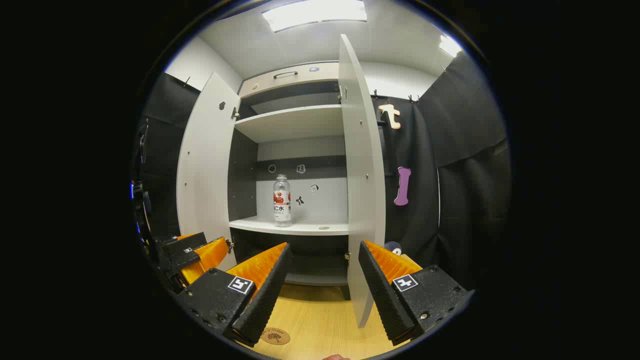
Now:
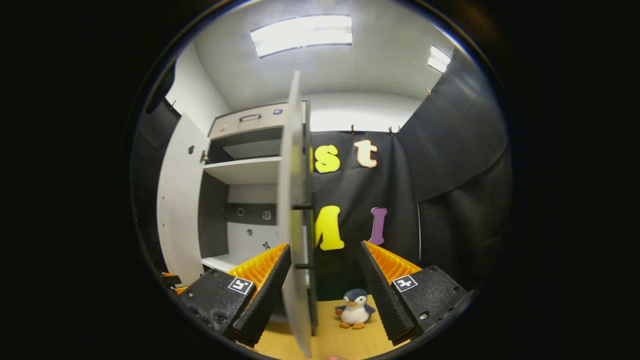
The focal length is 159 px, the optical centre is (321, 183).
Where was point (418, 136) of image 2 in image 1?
[436, 106]
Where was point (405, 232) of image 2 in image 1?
[426, 195]
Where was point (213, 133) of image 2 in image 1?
[243, 91]
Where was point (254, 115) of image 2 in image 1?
[290, 72]
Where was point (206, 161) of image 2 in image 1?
[237, 117]
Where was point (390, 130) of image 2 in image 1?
[410, 98]
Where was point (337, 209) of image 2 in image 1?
hidden
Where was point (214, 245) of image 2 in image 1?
[243, 207]
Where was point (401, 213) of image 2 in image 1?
[423, 175]
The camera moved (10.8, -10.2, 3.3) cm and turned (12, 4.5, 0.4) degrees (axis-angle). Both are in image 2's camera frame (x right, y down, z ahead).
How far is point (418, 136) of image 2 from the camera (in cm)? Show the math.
Match in image 1: (436, 106)
Lens distortion: too large to triangulate
Depth ≈ 109.5 cm
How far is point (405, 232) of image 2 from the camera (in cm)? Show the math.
Match in image 1: (426, 195)
Lens distortion: too large to triangulate
Depth ≈ 106.4 cm
